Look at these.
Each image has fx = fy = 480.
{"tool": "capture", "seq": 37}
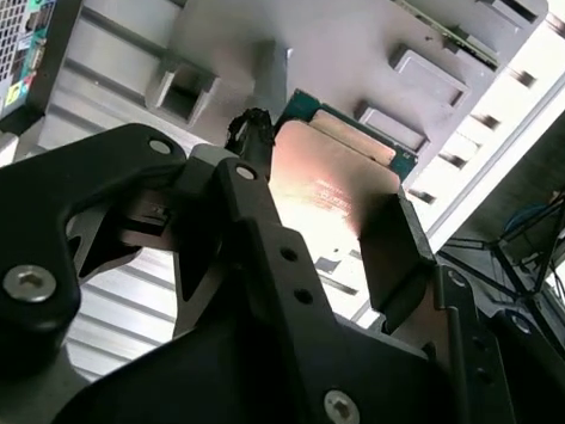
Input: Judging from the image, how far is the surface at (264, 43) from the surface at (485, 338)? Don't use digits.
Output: Twenty-eight centimetres.
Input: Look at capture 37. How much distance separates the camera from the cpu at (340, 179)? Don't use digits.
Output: Fifteen centimetres.
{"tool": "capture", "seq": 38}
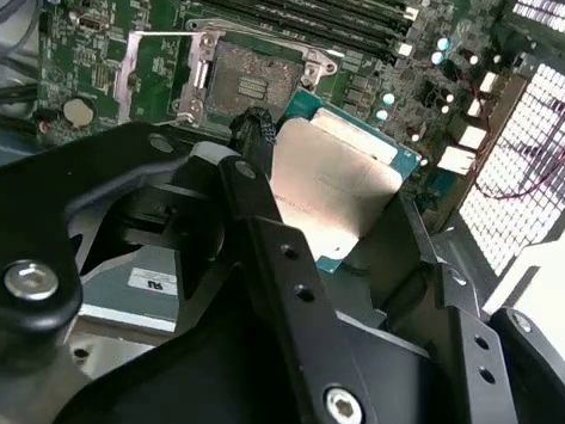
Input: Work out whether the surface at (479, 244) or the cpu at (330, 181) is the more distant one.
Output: The surface at (479, 244).
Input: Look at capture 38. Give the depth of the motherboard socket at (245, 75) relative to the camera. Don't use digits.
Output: Thirty-two centimetres.
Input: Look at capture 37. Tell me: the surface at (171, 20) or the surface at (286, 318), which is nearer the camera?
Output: The surface at (286, 318).
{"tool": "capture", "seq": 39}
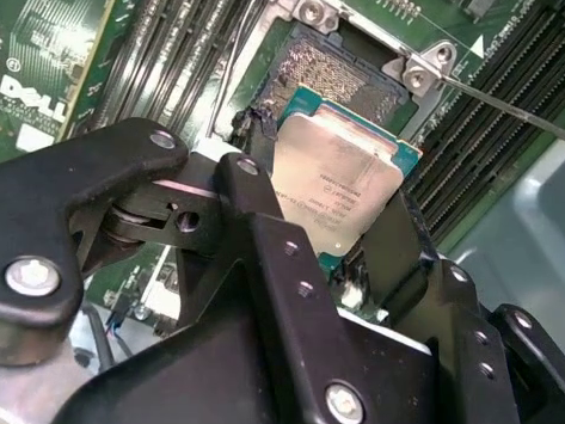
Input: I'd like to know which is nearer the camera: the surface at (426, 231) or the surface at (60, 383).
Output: The surface at (60, 383).
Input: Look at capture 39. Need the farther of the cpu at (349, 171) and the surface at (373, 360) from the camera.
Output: The cpu at (349, 171).
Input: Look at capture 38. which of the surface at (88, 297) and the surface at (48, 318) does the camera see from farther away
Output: The surface at (88, 297).
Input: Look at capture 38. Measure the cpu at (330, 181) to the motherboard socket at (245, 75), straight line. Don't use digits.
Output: Nineteen centimetres.
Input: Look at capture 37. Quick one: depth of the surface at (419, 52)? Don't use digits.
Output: Thirty-three centimetres.
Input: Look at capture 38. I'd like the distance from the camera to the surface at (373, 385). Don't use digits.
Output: Eight centimetres.
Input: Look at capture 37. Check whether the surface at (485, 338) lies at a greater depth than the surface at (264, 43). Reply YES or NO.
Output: NO.
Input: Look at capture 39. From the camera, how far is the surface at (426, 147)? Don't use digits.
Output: Nineteen centimetres.
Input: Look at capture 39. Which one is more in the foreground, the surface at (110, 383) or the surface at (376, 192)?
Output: The surface at (110, 383).
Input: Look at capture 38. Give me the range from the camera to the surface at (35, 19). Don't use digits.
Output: Thirty-two centimetres.
